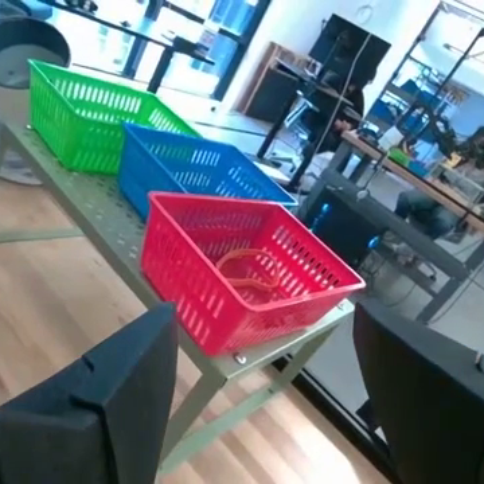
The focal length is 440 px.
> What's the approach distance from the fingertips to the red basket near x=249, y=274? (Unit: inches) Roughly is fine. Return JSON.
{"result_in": 10}
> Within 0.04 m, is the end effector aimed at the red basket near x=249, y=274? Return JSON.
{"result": false}
